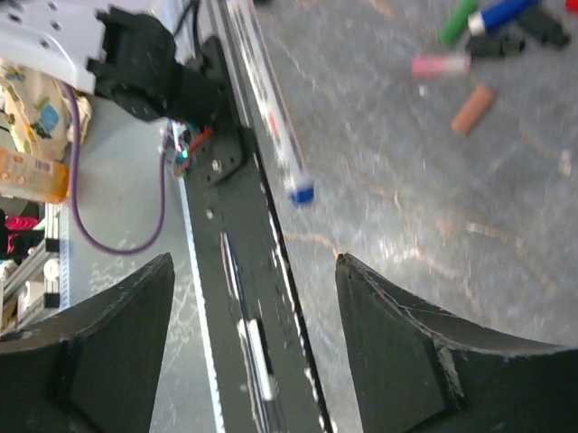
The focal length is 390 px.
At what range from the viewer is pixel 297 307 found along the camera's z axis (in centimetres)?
34.3

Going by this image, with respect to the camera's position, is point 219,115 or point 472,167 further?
point 219,115

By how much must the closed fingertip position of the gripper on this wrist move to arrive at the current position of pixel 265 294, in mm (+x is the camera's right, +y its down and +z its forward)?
(-10, 56, 217)

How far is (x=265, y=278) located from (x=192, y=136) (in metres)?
0.20

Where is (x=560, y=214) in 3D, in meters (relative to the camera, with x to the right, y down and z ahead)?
(0.155, -0.001, 0.235)

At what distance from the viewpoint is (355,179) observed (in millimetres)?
326

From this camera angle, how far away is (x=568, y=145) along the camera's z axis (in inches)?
9.38

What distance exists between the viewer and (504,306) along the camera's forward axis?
24.4 cm

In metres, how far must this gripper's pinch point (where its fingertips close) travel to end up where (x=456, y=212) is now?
0.18

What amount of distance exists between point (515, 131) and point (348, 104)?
0.13 meters

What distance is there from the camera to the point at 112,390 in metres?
0.08

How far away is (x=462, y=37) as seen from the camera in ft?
0.95

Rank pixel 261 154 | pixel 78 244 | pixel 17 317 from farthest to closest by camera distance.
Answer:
pixel 17 317
pixel 78 244
pixel 261 154

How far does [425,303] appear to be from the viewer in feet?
0.33

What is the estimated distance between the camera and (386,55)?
12.90 inches

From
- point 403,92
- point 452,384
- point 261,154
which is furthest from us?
point 261,154

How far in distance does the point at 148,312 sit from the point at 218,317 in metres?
0.30

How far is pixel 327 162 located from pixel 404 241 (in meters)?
0.10

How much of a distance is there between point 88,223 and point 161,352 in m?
0.60

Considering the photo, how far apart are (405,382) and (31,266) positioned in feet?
2.76

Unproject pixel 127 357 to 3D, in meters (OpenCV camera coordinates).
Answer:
(-0.040, 0.035, 0.092)

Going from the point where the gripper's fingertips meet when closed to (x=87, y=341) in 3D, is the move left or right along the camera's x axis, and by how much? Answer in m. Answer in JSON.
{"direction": "left", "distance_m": 0.025}

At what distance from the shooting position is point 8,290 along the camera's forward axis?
80.2 centimetres

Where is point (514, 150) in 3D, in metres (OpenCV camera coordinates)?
(0.141, -0.042, 0.256)

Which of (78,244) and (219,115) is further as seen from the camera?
(78,244)

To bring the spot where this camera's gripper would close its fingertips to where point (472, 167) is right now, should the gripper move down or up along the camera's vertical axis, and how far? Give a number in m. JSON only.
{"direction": "up", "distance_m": 0.050}
